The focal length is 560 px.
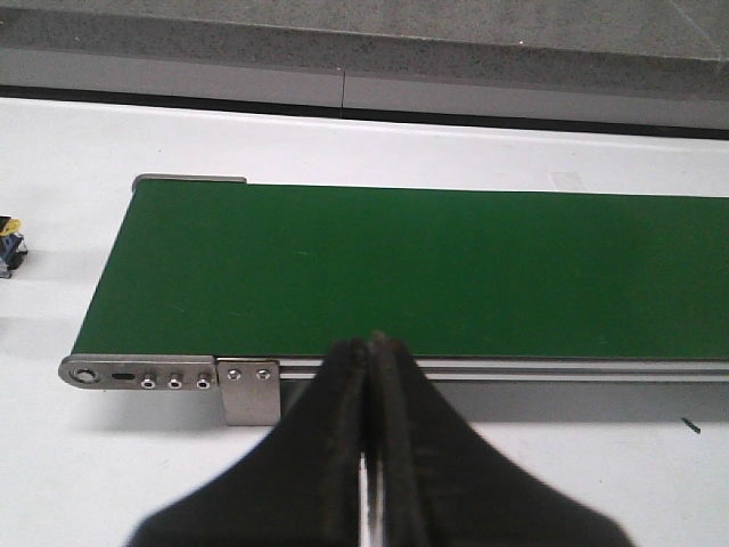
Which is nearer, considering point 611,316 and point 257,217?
point 611,316

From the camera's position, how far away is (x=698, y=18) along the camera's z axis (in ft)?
2.041

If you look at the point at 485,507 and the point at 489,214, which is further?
the point at 489,214

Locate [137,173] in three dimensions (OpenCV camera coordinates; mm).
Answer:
(-208, -68, 512)

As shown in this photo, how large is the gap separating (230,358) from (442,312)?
126 mm

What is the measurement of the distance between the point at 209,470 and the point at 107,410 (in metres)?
0.077

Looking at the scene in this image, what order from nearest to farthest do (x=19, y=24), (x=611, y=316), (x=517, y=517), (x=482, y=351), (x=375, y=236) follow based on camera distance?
(x=517, y=517) → (x=482, y=351) → (x=611, y=316) → (x=375, y=236) → (x=19, y=24)

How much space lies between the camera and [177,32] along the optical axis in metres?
0.535

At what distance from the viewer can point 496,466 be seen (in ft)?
0.236

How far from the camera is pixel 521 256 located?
1.237ft

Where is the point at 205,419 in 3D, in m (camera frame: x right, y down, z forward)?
(-0.100, 0.107, 0.350)

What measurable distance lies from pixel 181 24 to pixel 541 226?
0.379 m

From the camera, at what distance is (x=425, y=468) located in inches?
2.81

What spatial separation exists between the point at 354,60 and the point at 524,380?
365mm

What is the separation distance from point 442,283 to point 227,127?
0.327 meters

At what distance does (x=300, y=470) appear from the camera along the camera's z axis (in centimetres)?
7.1

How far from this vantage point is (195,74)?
57.2 centimetres

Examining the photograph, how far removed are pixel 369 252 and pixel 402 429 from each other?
0.947 ft

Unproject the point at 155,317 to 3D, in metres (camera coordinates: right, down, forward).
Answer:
(-0.119, 0.039, 0.319)

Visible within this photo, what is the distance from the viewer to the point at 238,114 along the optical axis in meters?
0.594

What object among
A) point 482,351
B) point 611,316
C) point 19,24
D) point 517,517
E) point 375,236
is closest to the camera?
point 517,517

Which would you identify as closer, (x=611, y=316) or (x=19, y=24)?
(x=611, y=316)

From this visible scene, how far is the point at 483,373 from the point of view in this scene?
32.4 centimetres
